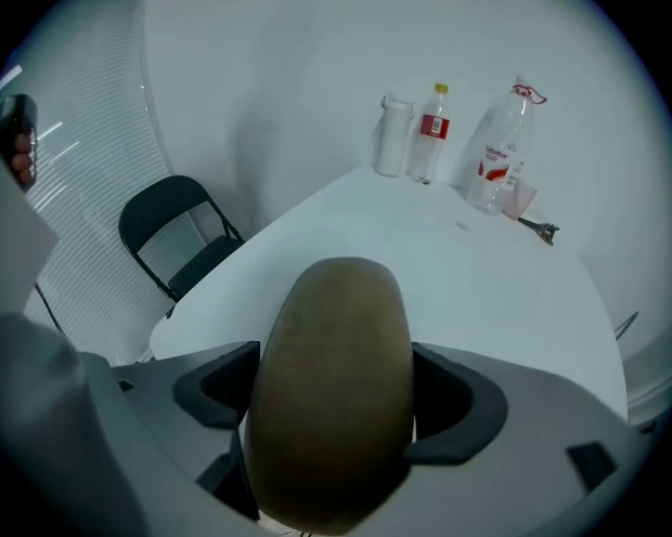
Give the 3D distance separating the red-labelled bottle seen at [430, 135] and the white cup seen at [391, 135]. -> 9.0 cm.
Am I right that the surface at [377, 118] is closer to the camera than the red-labelled bottle seen at [430, 135], or not? Reply YES or NO. -> NO.
Find the depth of the white cup seen at [391, 135]. -> 30.9 cm.
Camera-wise, the surface at [462, 210] or the surface at [365, 222], which is closer? -> The surface at [365, 222].
What's the 3D distance the surface at [237, 196] to the surface at [393, 222]? -> 87.6 cm.
How much farther off is the surface at [237, 196] than the surface at [375, 246]? -> 55.3 cm.
Measure the straight-line distance from the surface at [462, 210] to the surface at [405, 213]. -> 15.6 cm.
Tell me the distance from the viewpoint to the surface at [393, 222]. -> 25.1 cm.
